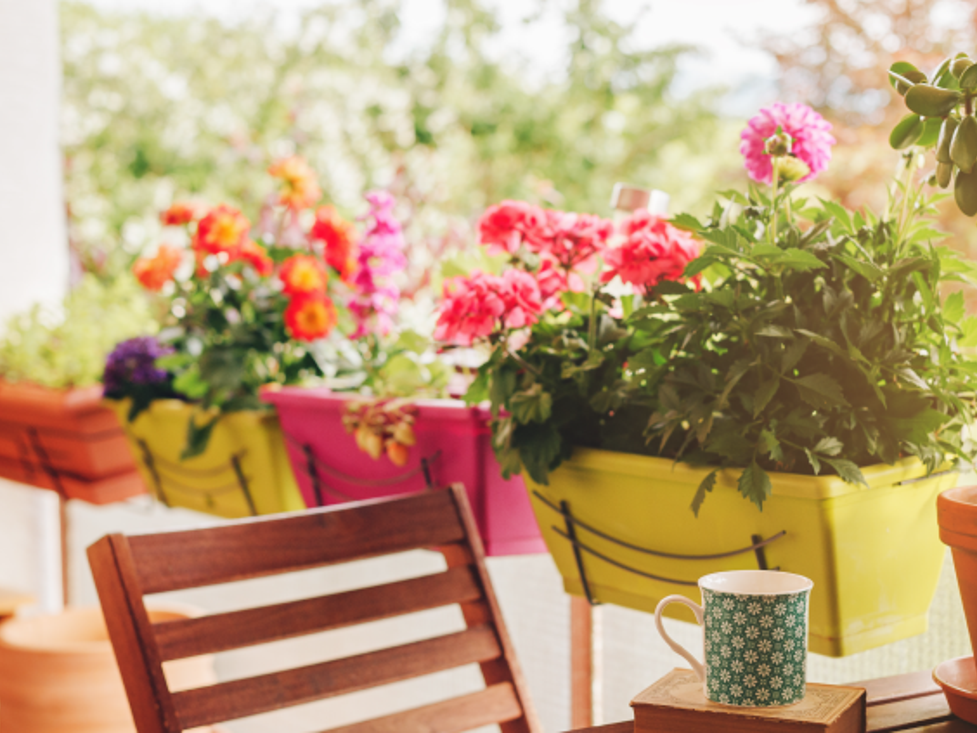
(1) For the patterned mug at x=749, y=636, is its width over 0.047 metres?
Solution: yes
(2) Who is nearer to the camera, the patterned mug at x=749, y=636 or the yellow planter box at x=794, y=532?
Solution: the patterned mug
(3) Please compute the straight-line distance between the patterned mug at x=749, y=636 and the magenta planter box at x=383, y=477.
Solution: 0.80 metres
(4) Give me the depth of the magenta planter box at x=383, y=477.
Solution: 1.77 metres
